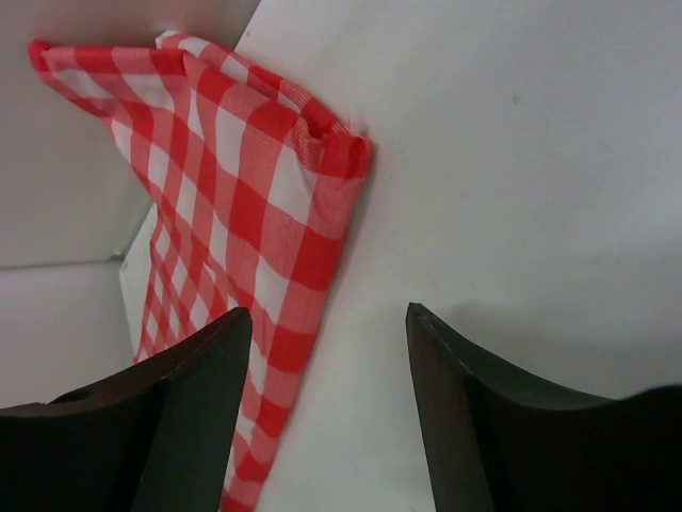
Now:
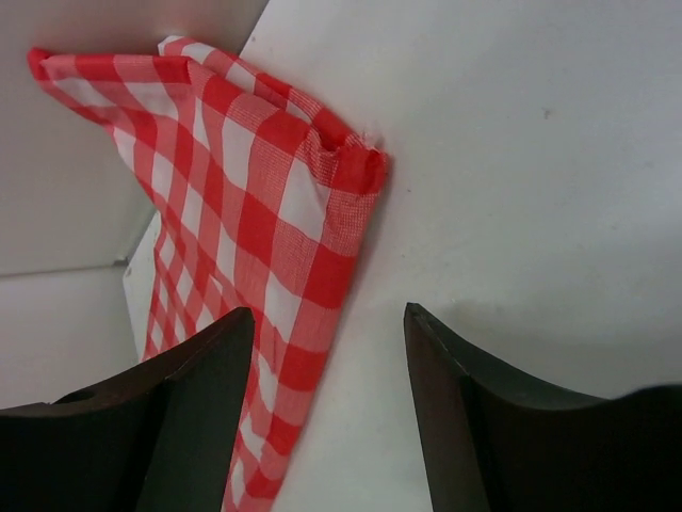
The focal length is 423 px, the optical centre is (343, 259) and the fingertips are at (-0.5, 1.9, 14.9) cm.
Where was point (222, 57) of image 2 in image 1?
[217, 50]
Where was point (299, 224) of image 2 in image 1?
[288, 208]
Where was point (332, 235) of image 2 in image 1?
[318, 218]
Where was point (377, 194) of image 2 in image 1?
[361, 179]
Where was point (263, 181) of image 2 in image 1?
[254, 168]
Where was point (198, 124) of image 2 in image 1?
[193, 115]
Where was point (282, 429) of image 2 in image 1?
[271, 411]
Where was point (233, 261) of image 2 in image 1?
[225, 247]
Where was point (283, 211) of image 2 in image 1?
[273, 196]
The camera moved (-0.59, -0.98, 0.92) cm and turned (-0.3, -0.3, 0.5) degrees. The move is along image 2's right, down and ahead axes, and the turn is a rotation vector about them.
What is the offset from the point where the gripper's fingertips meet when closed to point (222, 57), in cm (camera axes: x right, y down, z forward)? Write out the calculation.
In image 1: (217, 50)
Lens distortion: small
Corrected for the turn = (217, 50) rotated by (0.3, 0.3, -0.5) degrees = (217, 49)
Parallax in y = 49 - 57 = -8 px, too small to triangulate
Estimated depth ~ 25.9 cm
Right of the camera ~ -7.5 cm
Down from the camera ~ -12.5 cm
Offset = (right, down, depth) - fingertips = (-7.5, -12.5, 25.9) - (-0.5, 1.9, 14.9) = (-7.0, -14.4, 11.0) cm
Between the fingers? no
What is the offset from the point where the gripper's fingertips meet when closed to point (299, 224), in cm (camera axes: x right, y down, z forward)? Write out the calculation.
In image 1: (288, 208)
Lens distortion: small
Corrected for the turn = (288, 208) rotated by (0.3, 0.3, -0.5) degrees = (290, 206)
Parallax in y = 206 - 224 = -18 px
Pixels from centre = 206 - 259 = -53 px
Depth = (focal length * move down - pixels from centre * move ahead) / parallax = (423 * (-0.98) - (-53) * 0.92) / (-18) = (-414.54 - (-48.76)) / (-18) = -365.78 / (-18) = 20.3 cm
Right of the camera = (x - centre x) * depth / focal length = (299 - 343) * 20.3 / 423 = -2.1 cm
Down from the camera = (y - centre y) * depth / focal length = (224 - 259) * 20.3 / 423 = -1.7 cm
Offset = (right, down, depth) - fingertips = (-2.1, -1.7, 20.3) - (-0.5, 1.9, 14.9) = (-1.6, -3.6, 5.4) cm
Between the fingers? no
